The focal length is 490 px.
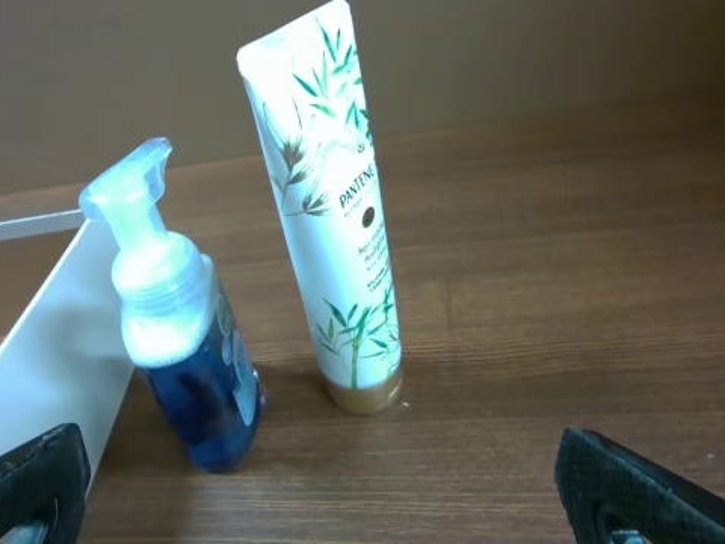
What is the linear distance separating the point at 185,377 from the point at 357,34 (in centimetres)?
45.2

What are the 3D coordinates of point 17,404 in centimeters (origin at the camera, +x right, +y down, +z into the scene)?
(-16.3, 6.2, 22.1)

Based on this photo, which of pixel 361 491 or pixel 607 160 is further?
pixel 607 160

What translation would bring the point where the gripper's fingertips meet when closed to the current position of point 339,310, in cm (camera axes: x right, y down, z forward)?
(-0.6, -1.6, 14.5)

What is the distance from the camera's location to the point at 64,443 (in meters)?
0.084

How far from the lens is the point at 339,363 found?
0.267 meters

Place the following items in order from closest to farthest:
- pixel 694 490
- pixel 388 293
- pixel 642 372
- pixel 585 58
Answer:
pixel 694 490 → pixel 388 293 → pixel 642 372 → pixel 585 58

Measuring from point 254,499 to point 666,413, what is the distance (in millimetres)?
229

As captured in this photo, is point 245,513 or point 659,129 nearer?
point 245,513

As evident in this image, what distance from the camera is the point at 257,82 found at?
6.57 inches

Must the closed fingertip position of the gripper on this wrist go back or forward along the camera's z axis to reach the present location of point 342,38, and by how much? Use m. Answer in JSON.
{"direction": "forward", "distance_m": 0.080}

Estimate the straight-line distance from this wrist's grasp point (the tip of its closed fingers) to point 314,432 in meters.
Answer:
0.207

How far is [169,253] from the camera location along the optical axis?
210 millimetres

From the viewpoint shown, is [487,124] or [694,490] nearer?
[694,490]

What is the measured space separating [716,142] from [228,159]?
0.534 metres

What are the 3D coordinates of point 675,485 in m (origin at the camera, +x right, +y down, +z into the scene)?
(0.044, 0.030, 0.071)

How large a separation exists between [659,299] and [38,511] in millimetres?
365

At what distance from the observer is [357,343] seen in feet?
0.839

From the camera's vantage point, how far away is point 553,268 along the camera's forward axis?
37.9cm

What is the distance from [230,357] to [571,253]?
0.276m

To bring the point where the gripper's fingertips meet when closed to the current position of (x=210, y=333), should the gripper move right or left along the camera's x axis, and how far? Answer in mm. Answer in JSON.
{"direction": "left", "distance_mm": 66}

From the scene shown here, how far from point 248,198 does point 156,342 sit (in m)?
0.337

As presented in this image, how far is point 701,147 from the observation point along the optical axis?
0.488 meters

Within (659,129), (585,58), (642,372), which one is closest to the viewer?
(642,372)

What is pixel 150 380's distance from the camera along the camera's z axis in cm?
22.8

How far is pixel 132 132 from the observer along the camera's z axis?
595 mm

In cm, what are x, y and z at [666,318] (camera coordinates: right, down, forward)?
(19.7, 3.0, 32.7)
